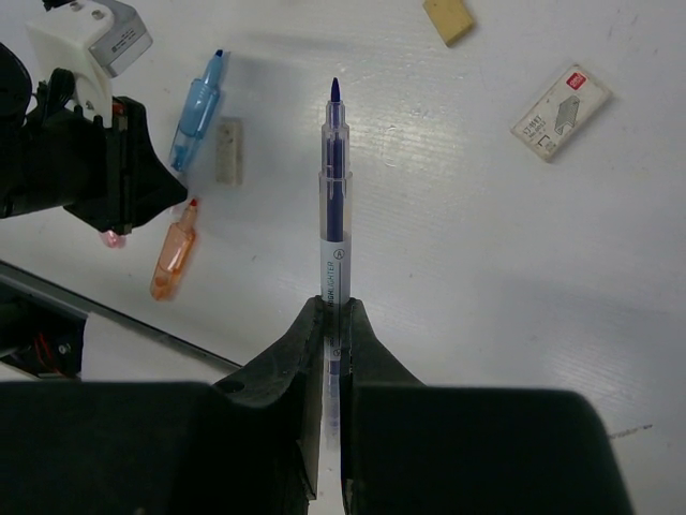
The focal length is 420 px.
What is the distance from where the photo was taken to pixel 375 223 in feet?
1.100

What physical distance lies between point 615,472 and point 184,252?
41.6 cm

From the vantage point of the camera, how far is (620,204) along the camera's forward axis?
0.272 m

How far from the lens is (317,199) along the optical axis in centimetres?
35.1

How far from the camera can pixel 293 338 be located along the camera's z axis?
103 mm

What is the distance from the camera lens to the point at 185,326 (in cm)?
42.8

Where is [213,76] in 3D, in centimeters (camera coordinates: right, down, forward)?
(-12.0, -15.4, 36.3)

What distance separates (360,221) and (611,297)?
0.613 ft

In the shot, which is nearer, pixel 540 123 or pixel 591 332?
pixel 540 123

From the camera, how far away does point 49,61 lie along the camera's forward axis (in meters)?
0.263

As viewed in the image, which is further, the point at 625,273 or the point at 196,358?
the point at 196,358

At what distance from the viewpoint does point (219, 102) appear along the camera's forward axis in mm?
371

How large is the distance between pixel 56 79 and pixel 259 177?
0.156 metres

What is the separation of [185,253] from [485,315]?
279mm

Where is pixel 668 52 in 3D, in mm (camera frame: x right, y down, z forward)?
(190, -122, 250)

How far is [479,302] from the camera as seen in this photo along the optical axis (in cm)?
31.5

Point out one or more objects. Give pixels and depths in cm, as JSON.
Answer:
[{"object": "dark blue pen", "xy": [334, 193], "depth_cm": 12.4}, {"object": "white staple box", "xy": [562, 111], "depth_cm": 26.3}]

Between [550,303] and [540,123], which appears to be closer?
[540,123]
